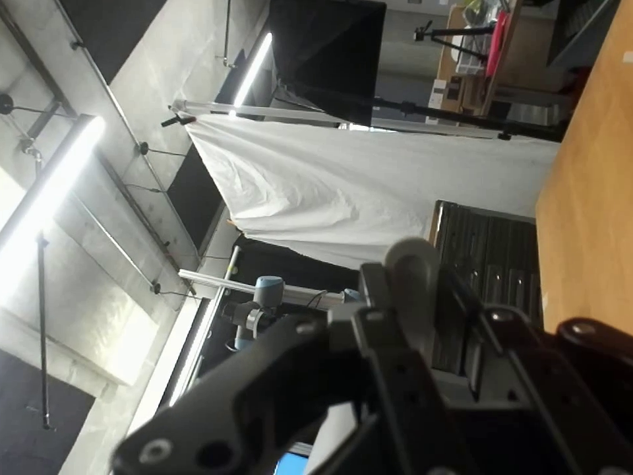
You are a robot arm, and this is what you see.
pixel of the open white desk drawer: No open white desk drawer in view.
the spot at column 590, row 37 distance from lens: 1.99 meters.
